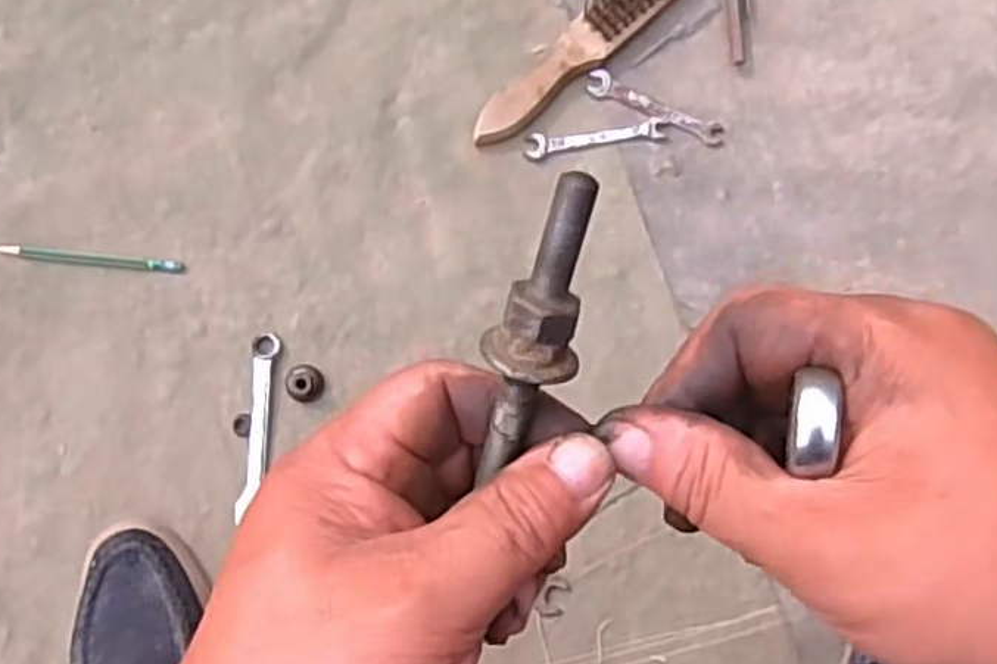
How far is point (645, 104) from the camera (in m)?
0.757
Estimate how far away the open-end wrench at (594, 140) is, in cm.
75.2
